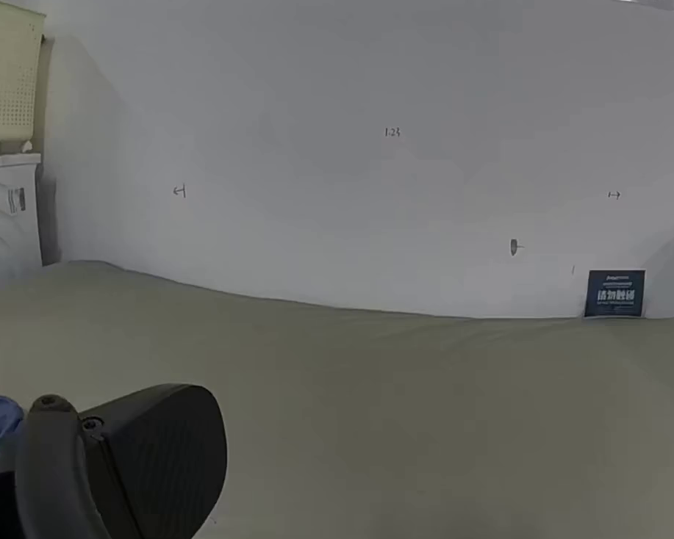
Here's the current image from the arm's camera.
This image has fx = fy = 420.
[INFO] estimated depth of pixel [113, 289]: 45.2in
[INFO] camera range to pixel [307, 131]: 42.4in
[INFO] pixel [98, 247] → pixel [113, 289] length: 12.9in
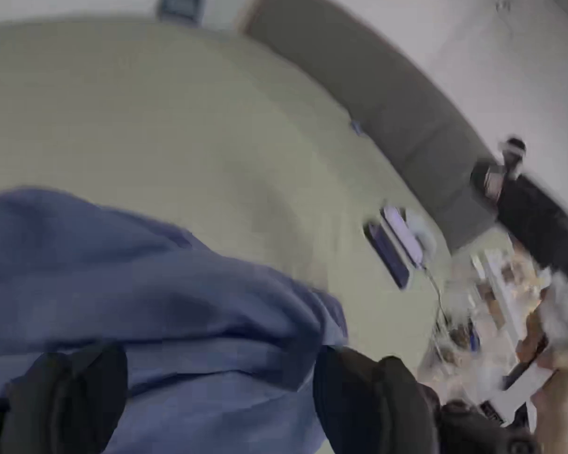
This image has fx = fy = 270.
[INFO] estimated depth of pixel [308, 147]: 21.9in
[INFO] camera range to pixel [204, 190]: 12.9in
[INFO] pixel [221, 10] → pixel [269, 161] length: 33.6in
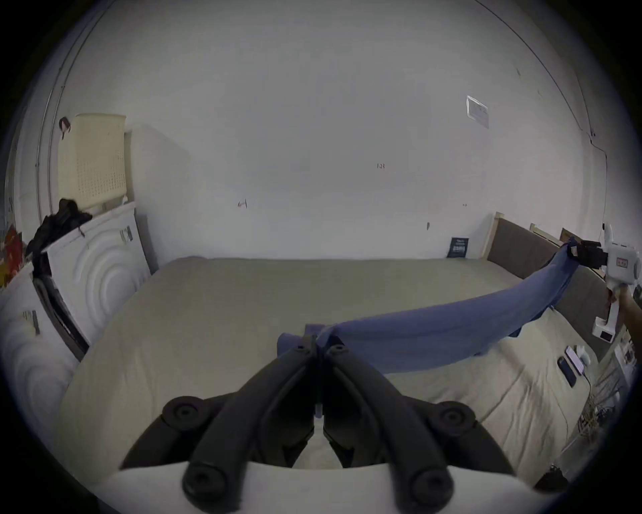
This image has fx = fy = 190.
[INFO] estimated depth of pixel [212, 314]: 20.3in
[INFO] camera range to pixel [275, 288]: 26.7in
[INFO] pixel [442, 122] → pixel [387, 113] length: 13.5in
